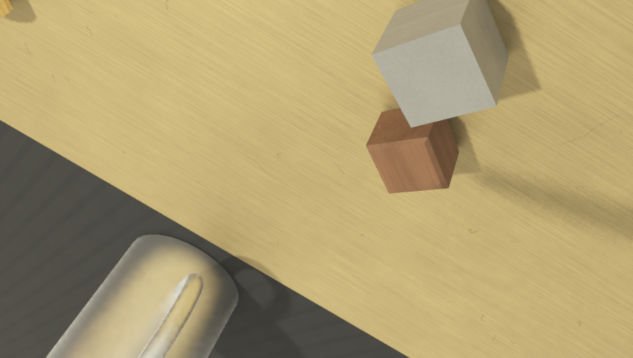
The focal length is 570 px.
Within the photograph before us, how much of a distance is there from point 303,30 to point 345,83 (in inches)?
0.99

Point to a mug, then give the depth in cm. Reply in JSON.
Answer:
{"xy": [148, 302], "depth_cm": 30.4}

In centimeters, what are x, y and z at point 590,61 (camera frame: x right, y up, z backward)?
(8.4, 3.6, -17.5)

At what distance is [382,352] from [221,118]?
0.177 m

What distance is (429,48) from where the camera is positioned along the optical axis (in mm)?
160

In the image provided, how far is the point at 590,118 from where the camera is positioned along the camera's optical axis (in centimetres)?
18.8

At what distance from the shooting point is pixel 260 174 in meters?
0.267

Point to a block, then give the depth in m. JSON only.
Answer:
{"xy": [442, 59], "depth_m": 0.161}

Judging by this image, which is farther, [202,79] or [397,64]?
[202,79]

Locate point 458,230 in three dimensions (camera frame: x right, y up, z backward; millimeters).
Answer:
(61, -22, -245)

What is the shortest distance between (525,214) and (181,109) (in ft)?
0.503

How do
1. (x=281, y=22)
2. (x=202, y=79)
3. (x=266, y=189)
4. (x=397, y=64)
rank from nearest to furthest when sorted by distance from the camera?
(x=397, y=64) < (x=281, y=22) < (x=202, y=79) < (x=266, y=189)

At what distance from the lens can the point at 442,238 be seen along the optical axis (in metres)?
0.253

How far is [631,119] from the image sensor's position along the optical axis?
183mm

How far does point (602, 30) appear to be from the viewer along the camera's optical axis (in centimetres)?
16.8

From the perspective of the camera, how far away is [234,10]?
209 mm

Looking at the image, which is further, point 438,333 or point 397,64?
point 438,333

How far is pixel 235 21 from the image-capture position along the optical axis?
0.212 m

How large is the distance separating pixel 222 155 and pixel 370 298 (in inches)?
4.36
